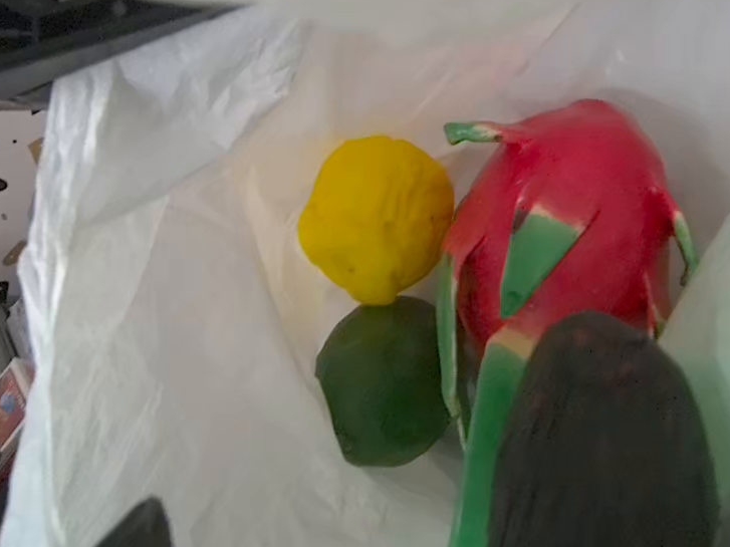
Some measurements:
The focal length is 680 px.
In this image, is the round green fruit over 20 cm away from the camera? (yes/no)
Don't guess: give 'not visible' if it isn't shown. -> yes
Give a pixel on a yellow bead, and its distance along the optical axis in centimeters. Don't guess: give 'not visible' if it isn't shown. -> not visible
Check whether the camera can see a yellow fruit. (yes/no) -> yes
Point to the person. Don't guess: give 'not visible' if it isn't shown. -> not visible
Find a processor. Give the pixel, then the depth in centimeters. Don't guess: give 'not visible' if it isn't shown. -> not visible
